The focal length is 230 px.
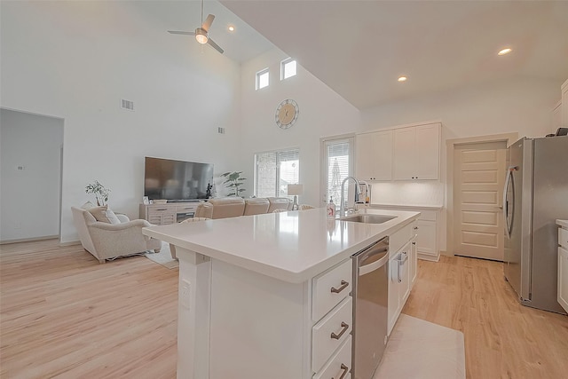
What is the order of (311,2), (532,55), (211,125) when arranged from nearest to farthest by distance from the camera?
(311,2) < (532,55) < (211,125)

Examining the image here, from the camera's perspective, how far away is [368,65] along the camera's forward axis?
10.9ft

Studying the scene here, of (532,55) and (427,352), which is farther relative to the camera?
(532,55)

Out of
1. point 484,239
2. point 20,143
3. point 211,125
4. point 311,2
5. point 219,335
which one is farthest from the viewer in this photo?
point 211,125

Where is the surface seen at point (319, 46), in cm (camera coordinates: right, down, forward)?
(45, -180, 289)

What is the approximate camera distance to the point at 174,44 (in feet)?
20.6

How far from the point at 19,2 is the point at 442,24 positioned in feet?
22.5

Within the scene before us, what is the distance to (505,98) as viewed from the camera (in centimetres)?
372

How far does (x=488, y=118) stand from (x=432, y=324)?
3680 mm

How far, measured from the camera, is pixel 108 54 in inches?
203

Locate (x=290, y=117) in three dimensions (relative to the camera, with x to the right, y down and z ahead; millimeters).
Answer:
(192, -2073, 6609)

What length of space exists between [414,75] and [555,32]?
142cm

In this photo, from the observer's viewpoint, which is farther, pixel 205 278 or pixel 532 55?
pixel 532 55

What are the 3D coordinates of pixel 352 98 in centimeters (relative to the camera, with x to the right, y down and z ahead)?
(136, -181, 454)

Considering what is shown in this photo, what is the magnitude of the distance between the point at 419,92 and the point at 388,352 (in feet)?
14.3

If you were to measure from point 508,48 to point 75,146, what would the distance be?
24.1ft

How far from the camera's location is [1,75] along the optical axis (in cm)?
397

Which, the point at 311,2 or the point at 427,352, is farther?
the point at 311,2

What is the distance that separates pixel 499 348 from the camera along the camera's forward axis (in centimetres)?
173

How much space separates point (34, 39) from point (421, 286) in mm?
7670

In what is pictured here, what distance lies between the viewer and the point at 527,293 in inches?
92.4

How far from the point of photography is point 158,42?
5969 mm

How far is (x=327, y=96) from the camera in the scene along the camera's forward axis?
588 centimetres
